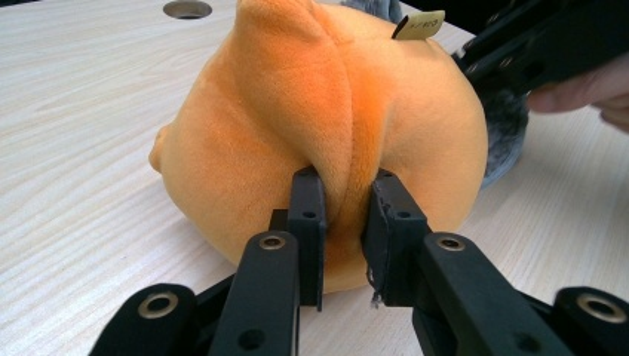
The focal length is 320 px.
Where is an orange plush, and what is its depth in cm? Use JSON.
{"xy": [346, 100], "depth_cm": 8.5}
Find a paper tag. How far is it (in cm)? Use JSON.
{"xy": [420, 25], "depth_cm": 9.5}
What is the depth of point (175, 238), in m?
0.169
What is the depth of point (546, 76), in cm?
14.6
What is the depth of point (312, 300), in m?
0.080
